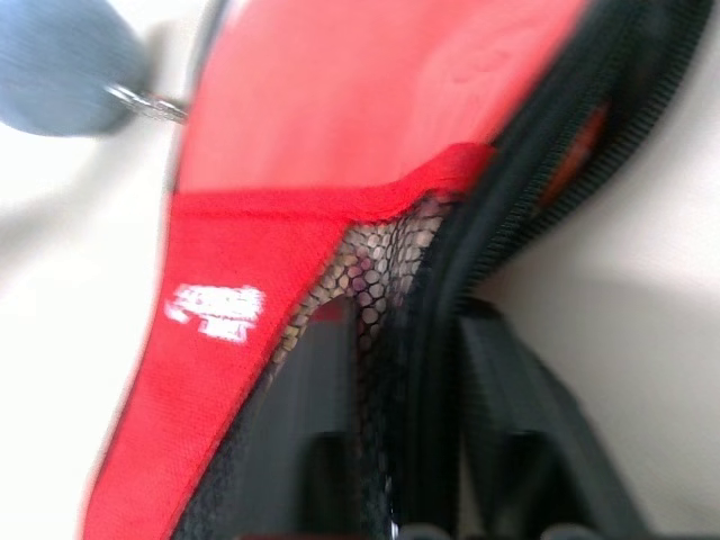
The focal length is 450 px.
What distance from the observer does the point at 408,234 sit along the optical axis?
0.089 meters

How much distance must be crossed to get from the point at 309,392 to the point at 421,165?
52 mm

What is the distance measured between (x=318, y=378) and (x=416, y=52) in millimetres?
87

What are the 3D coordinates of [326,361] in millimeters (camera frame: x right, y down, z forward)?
(-4, 14, 69)

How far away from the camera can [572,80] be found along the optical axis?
3.13 inches

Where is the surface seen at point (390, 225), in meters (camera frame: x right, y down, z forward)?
(0.008, -0.010, 0.095)

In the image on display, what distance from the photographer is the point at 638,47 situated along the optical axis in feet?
0.271

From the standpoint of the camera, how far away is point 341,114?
121 mm

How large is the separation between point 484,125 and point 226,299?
7.7 centimetres

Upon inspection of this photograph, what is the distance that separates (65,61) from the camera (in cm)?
21.4

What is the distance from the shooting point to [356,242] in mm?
101

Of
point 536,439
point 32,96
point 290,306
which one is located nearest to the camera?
point 536,439

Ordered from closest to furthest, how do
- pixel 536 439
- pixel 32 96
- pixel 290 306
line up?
pixel 536 439 < pixel 290 306 < pixel 32 96

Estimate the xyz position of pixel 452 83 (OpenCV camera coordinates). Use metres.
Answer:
(0.022, -0.041, 0.097)

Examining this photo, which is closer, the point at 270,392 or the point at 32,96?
the point at 270,392

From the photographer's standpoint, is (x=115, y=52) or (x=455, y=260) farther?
(x=115, y=52)

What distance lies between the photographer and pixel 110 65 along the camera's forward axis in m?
0.230

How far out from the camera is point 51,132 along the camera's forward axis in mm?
234

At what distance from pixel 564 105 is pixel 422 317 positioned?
0.152ft

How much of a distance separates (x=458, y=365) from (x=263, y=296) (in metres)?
0.056

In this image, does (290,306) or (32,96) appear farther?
(32,96)

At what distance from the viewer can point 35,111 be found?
8.64 inches

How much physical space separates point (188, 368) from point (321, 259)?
0.050m
